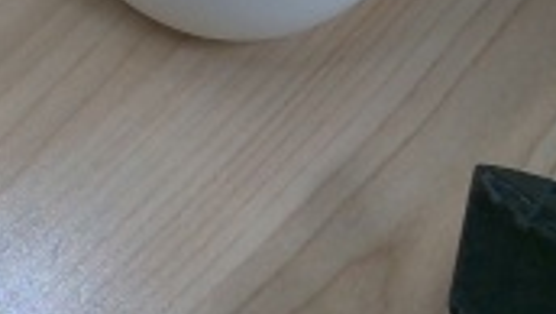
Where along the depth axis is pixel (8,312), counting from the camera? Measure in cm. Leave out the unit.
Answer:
10.6
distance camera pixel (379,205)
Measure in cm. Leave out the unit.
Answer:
13.1
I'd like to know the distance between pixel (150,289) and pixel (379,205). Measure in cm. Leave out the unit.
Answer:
4.4
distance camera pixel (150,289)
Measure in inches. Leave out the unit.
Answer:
4.5
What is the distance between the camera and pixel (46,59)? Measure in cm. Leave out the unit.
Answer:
13.0
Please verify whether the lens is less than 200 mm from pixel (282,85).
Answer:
yes
